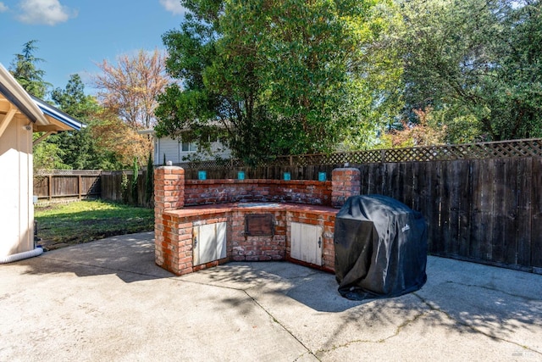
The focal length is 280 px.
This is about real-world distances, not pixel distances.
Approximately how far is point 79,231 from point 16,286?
410cm

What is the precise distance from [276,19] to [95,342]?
254 inches

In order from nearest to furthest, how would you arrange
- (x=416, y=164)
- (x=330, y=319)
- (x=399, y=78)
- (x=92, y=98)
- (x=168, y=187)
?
(x=330, y=319), (x=168, y=187), (x=416, y=164), (x=399, y=78), (x=92, y=98)

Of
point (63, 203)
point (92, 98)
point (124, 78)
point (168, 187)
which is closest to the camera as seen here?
point (168, 187)

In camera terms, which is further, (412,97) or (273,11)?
(412,97)

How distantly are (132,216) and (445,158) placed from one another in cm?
1015

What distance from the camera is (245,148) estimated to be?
28.6 ft

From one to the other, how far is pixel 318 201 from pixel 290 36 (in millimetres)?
3881

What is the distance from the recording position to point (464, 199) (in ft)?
16.5

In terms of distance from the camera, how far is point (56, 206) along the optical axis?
13.2 metres

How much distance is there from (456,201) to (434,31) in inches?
219

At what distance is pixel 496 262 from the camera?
4.72 metres

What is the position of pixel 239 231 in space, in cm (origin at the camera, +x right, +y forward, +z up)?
(-56, 490, -90)

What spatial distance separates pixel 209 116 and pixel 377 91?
199 inches

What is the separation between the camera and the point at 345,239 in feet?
11.8

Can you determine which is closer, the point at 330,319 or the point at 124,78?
the point at 330,319

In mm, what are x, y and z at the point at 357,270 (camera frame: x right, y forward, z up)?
(1095, 3484, -1121)

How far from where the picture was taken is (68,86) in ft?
88.3

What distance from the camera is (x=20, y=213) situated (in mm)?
5023

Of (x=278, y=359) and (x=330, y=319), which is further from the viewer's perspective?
(x=330, y=319)

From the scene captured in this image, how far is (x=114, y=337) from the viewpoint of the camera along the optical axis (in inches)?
103

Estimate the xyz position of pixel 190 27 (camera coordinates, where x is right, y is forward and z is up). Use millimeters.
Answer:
(-2505, 8648, 4797)

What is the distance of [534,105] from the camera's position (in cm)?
616
